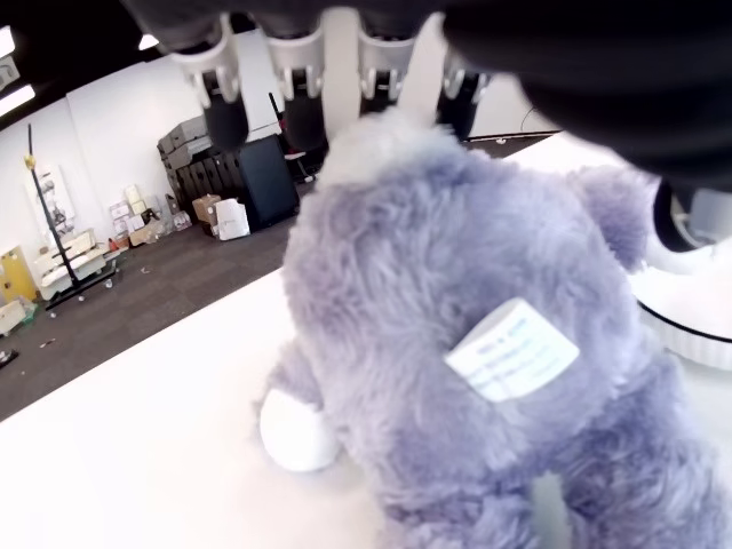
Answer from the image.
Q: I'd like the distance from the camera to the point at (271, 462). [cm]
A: around 25.4 centimetres
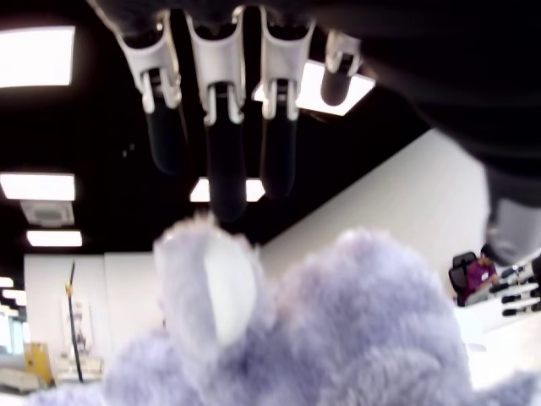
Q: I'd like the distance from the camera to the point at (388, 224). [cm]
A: around 474.7 centimetres
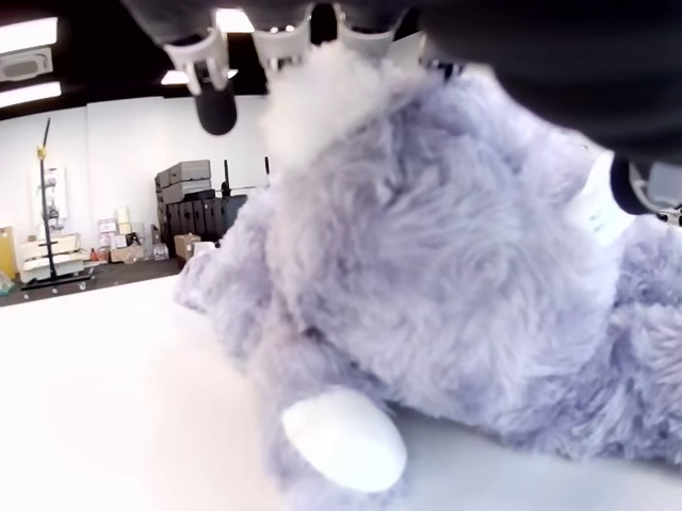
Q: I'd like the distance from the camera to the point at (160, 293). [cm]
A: around 44.2 centimetres
